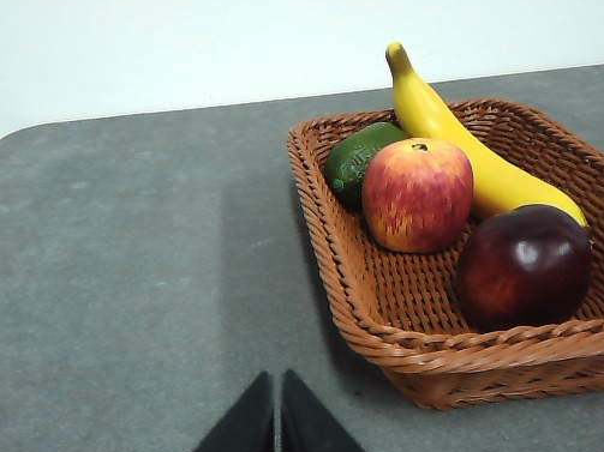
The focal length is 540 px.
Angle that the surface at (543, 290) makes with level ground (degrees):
77 degrees
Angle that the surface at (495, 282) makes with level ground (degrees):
77 degrees
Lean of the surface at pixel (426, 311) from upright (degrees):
89 degrees
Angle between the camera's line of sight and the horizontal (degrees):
30 degrees
